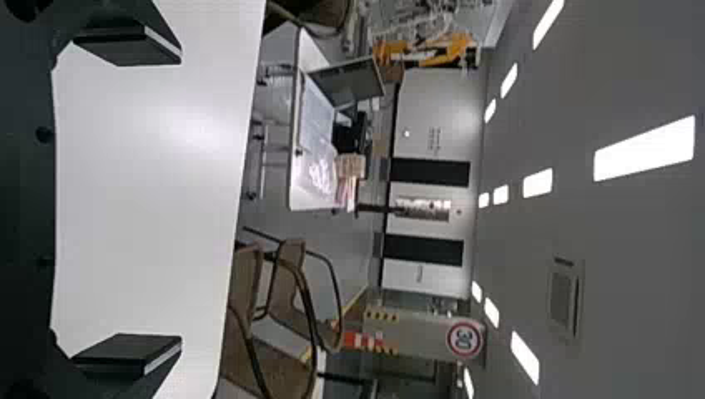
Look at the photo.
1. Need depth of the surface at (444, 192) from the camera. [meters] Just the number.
10.20
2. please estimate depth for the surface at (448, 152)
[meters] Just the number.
10.18
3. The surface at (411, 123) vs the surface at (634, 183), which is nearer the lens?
surface at (634, 183)
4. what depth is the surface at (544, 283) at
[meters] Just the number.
4.43
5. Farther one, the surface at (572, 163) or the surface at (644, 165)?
surface at (572, 163)
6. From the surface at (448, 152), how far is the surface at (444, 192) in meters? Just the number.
1.13
